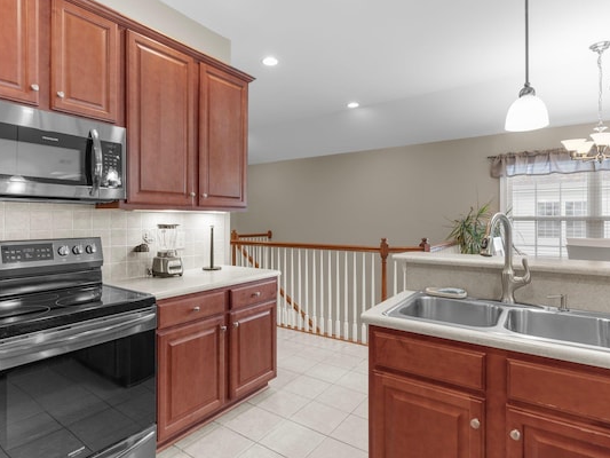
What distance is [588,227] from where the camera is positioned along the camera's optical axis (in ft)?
16.0

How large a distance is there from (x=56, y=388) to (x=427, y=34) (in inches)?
137

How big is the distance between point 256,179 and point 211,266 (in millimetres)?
4893

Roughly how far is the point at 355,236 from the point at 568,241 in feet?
10.2

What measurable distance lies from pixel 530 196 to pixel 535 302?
3.97 m

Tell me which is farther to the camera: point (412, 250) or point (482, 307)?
point (412, 250)

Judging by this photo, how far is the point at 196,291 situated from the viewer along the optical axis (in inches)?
85.2

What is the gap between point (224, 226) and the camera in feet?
10.4

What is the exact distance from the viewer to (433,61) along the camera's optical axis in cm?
357

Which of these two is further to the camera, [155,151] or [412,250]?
[412,250]

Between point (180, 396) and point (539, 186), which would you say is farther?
point (539, 186)

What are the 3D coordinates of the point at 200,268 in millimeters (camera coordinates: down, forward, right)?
(315, 2885, -835)

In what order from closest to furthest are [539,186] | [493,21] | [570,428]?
[570,428] → [493,21] → [539,186]

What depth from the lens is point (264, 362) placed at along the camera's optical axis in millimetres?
2729

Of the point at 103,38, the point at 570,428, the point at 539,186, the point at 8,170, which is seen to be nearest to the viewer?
the point at 570,428

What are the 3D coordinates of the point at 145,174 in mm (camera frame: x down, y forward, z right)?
(-332, 2190, -973)

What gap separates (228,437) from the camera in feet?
7.32

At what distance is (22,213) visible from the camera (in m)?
1.92

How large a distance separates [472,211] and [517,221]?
0.63 meters

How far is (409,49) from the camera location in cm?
334

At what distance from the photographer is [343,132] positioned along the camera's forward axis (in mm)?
5675

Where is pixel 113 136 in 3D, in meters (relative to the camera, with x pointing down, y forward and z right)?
(-0.52, 2.02, -1.08)

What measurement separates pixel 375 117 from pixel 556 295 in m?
3.93
